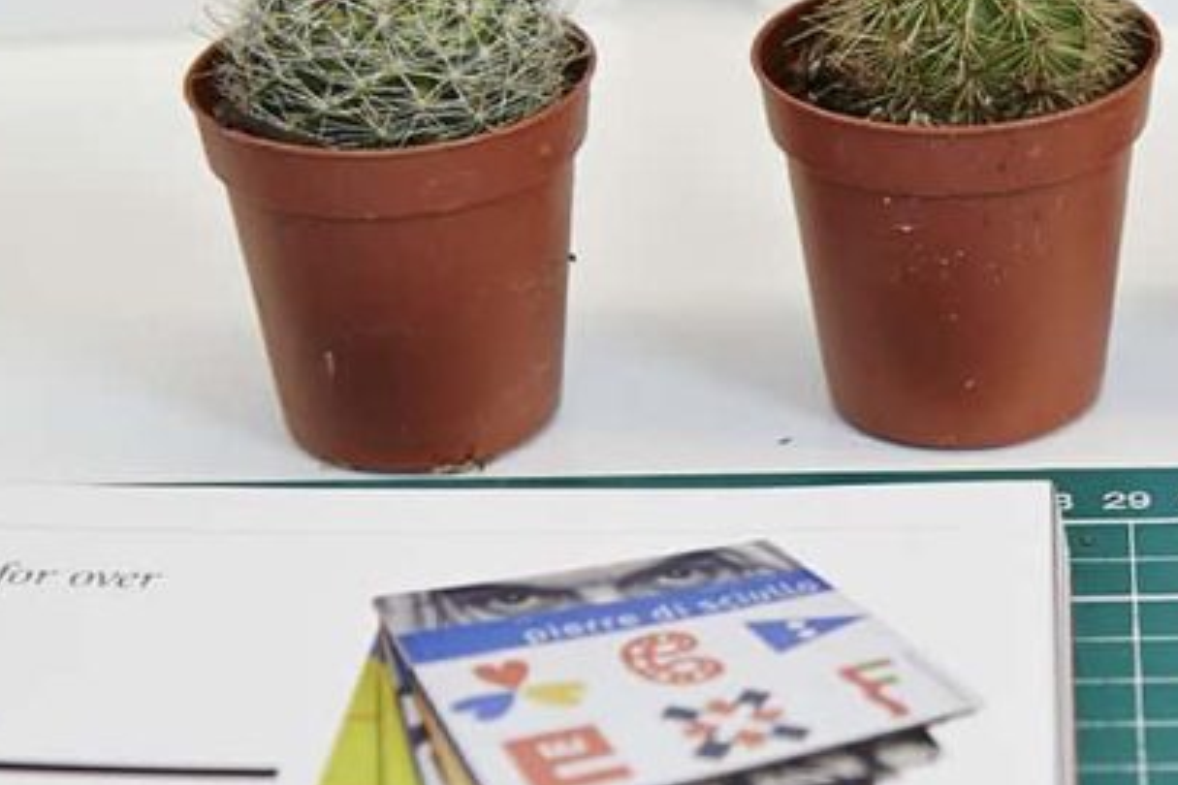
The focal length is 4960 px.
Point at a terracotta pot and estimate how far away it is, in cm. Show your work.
Position in the image: (955, 254)
Opposite edges: (795, 4), (1063, 420)
Apparent size = √((1063 − 795)² + (420 − 4)²) = 495 px
True size ≈ 6.6 cm
Distance from the camera = focal length × true size ÷ apparent size = 4960 × 6.6 ÷ 495 = 66.1 cm
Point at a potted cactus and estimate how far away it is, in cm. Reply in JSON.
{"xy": [967, 65], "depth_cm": 65.1}
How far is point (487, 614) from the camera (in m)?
0.600
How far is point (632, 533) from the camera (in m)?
0.618
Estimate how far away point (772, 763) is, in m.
0.571
